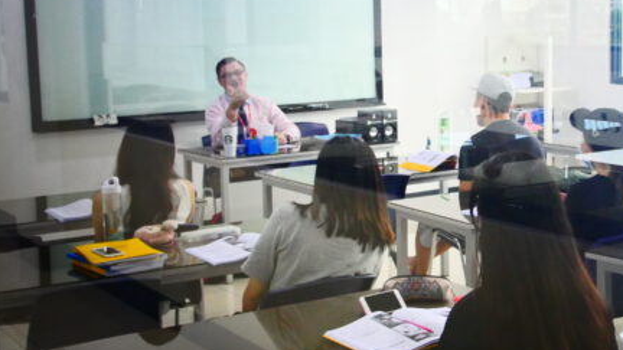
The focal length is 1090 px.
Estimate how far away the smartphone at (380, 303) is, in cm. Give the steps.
Edges: (361, 307), (402, 296)
Physical span across the view ~ 12.5 cm
Span in pixels = sqrt((402 - 361)**2 + (307 - 296)**2) = 42 px
Distance = focal length * physical span / span in pixels = 1090 * 12.5 / 42 = 324.4 cm
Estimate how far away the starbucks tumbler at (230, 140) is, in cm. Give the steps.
Edges: (229, 122), (228, 158)
Physical span across the view ~ 21.7 cm
Span in pixels = sqrt((229 - 228)**2 + (158 - 122)**2) = 36 px
Distance = focal length * physical span / span in pixels = 1090 * 21.7 / 36 = 657.0 cm
